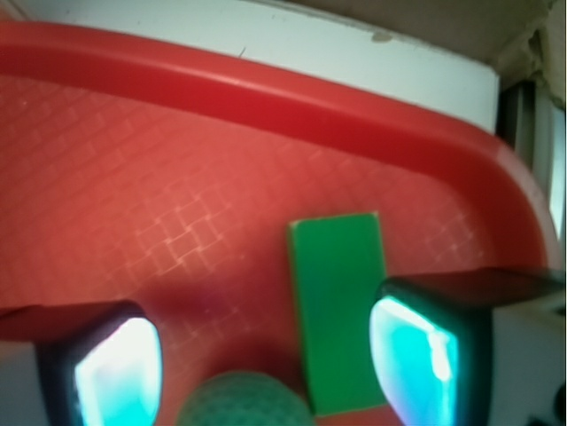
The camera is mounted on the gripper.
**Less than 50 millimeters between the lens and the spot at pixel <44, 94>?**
no

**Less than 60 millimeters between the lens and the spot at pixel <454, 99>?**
no

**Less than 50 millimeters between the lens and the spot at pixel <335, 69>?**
no

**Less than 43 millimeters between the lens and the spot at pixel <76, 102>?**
no

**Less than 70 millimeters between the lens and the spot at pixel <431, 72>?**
no

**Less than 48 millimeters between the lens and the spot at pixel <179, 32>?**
no

